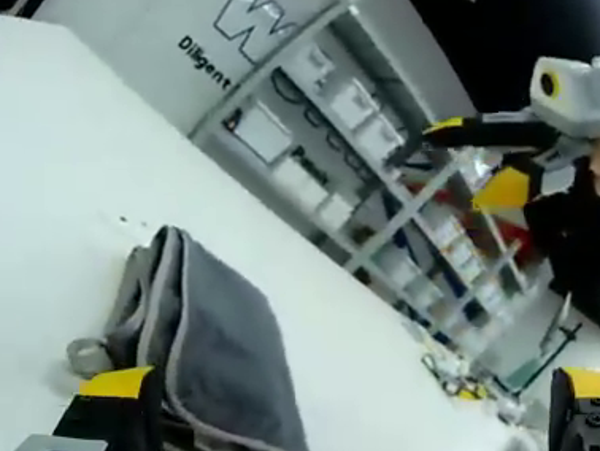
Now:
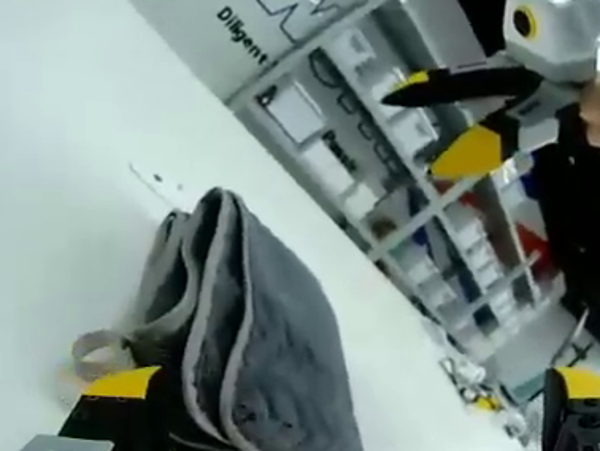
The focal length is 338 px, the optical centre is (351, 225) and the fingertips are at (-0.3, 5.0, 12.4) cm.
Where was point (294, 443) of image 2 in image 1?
[236, 420]
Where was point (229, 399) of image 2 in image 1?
[172, 382]
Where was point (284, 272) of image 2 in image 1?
[222, 286]
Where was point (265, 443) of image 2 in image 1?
[211, 419]
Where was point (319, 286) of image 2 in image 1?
[260, 295]
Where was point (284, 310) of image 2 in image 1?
[220, 317]
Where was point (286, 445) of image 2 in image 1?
[229, 421]
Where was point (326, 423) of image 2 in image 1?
[261, 405]
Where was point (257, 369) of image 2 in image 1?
[195, 360]
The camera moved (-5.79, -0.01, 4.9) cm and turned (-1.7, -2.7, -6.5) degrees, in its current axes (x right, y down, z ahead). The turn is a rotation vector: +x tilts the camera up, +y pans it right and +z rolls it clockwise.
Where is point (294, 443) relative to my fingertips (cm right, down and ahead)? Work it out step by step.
Same point in image 1: (236, 420)
Lens distortion: too large to triangulate
Depth ≈ 14.7 cm
Right of the camera ≈ -3.0 cm
Down from the camera ≈ 11.3 cm
Offset = (right, down, depth) - fingertips = (-3.0, 11.3, 14.7) - (-0.3, 5.0, 12.4) = (-2.7, 6.3, 2.3) cm
If I closed now, would that point be between the fingertips? no
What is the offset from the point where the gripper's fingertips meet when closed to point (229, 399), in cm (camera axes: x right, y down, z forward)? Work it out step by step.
Same point in image 1: (172, 382)
Lens distortion: too large to triangulate
Depth ≈ 13.0 cm
Right of the camera ≈ -5.5 cm
Down from the camera ≈ 7.8 cm
Offset = (right, down, depth) - fingertips = (-5.5, 7.8, 13.0) - (-0.3, 5.0, 12.4) = (-5.2, 2.8, 0.6) cm
If I closed now, would that point be between the fingertips? no
